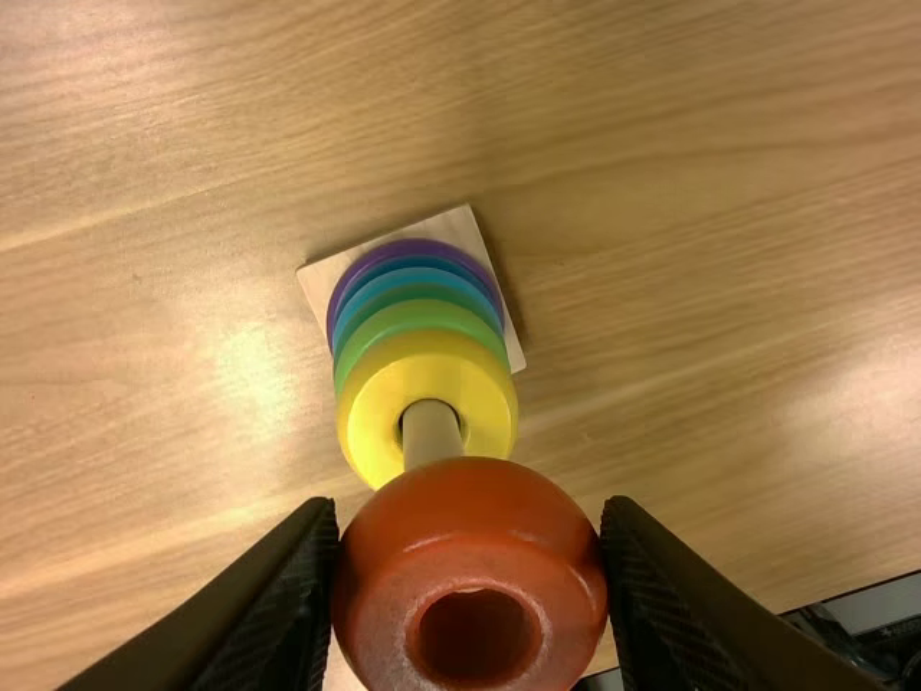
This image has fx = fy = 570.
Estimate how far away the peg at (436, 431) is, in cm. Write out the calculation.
Real size: about 1.4 cm
Edges: (401, 438), (458, 427)
Size in the image = sqrt((458 - 401)^2 + (438 - 427)^2) = 58 px
Distance = focal length * real size / size in the image = 570 * 1.4 / 58 = 13.8 cm
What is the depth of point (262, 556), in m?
0.071
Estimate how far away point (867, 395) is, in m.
0.326
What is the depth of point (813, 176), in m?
0.285
